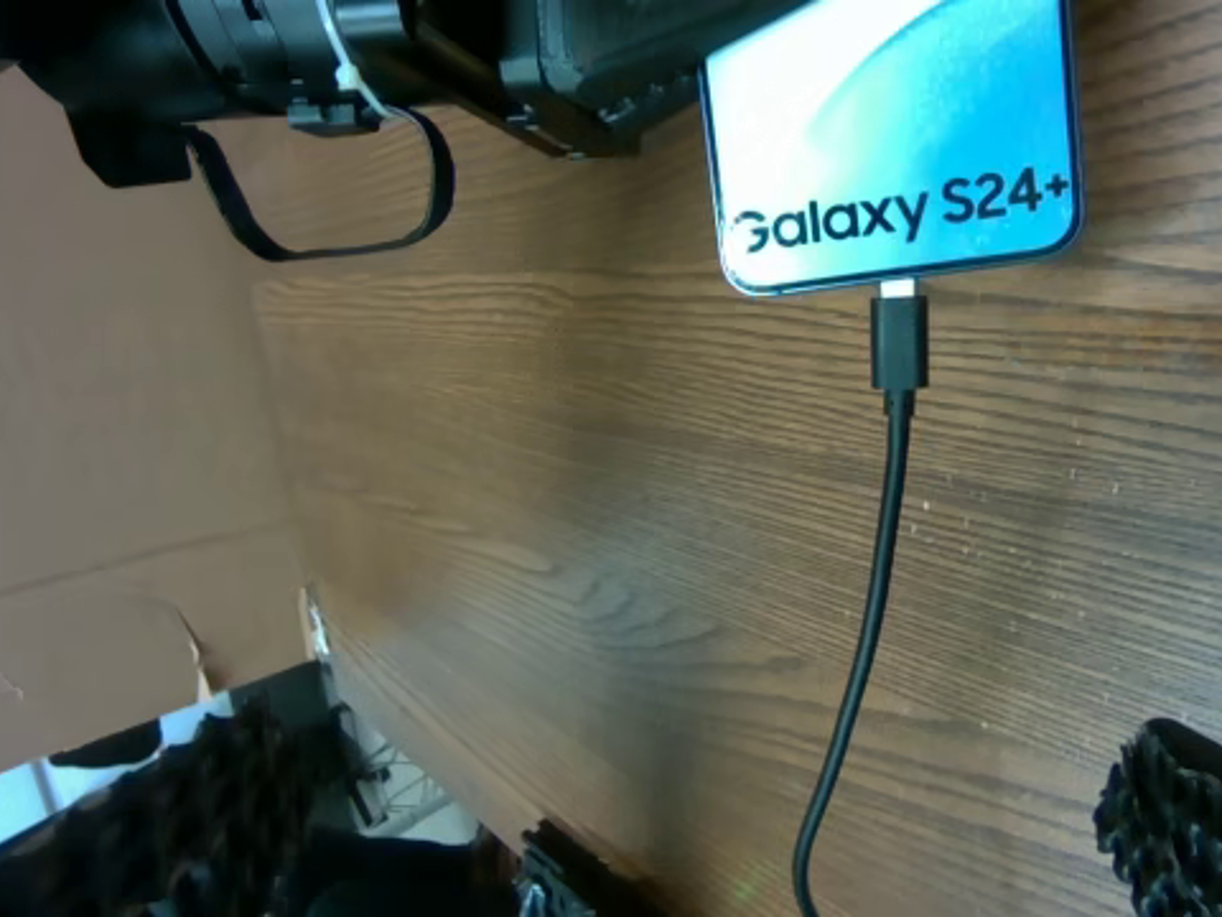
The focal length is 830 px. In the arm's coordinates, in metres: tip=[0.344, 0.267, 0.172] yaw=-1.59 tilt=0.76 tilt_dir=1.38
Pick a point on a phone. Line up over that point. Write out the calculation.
Phone: pixel (892, 118)
Going straight down, the gripper lands at: (1193, 435)
Offset right in the picture ≈ -0.046 m
Offset up in the picture ≈ 0.076 m
Picture right, in the arm's axes = (cos(yaw), sin(yaw)) = (cos(-1.59), sin(-1.59)) = (-0.019, -1.000)
Picture up, in the arm's axes = (-sin(yaw), cos(yaw)) = (1.000, -0.019)
Move = offset right * picture right + offset up * picture up = -0.046 * (-0.019, -1.000) + 0.076 * (1.000, -0.019) = (0.077, 0.045) m
Goal = tip + move = (0.344, 0.267) + (0.077, 0.045) = (0.421, 0.312) m
Length of the move = sqrt(0.077^2 + 0.045^2) = 0.089 m
Already lined up (within 0.02 m)? 0.089 >= 0.02, so no
